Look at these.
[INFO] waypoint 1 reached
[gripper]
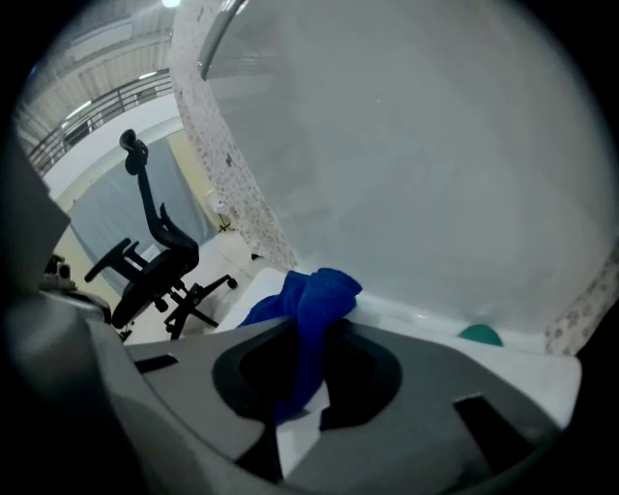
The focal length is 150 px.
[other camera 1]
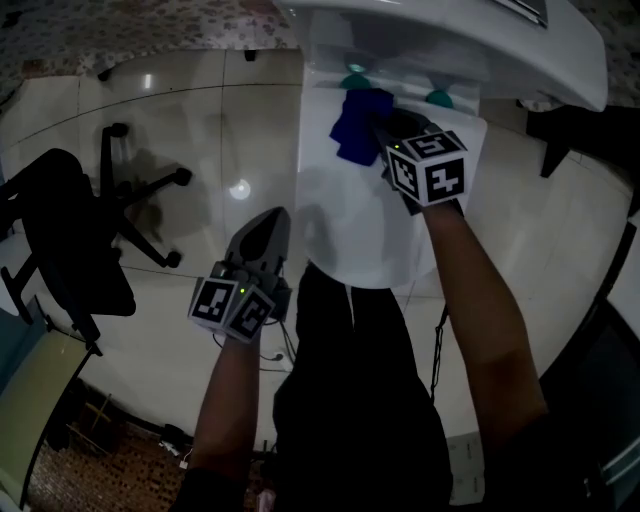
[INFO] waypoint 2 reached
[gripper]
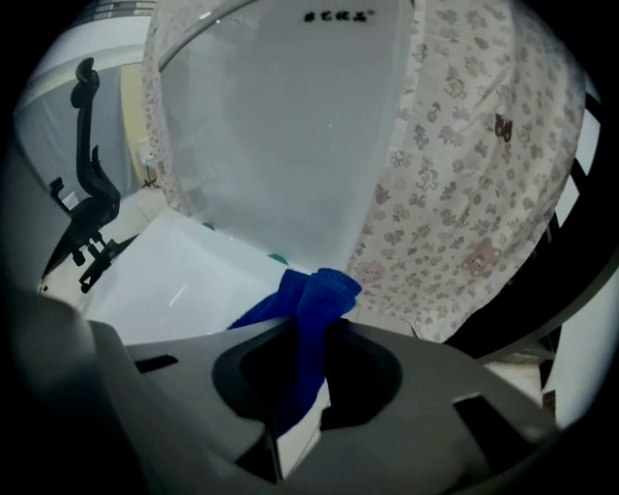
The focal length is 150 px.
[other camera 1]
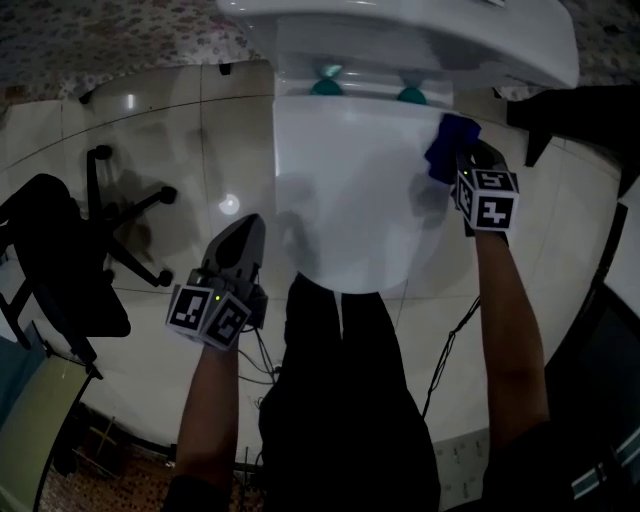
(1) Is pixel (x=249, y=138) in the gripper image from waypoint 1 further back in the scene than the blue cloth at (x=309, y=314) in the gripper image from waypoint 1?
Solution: Yes.
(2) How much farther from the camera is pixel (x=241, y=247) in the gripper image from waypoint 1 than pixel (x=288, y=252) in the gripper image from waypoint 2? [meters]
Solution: 1.184
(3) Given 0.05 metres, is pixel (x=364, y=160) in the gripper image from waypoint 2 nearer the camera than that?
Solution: No.
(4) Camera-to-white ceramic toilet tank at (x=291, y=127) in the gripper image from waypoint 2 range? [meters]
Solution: 0.101
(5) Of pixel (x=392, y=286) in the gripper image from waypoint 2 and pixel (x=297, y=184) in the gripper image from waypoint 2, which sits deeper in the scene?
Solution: pixel (x=392, y=286) in the gripper image from waypoint 2
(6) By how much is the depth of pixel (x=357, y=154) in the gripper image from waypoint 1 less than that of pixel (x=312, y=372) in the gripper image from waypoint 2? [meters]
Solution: 0.022
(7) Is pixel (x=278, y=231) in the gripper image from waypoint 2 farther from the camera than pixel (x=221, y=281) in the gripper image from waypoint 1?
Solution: No.
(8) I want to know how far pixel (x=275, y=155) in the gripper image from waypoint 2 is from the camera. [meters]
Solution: 0.122
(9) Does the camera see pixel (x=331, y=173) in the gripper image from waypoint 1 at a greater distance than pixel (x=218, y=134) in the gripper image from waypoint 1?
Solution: No.
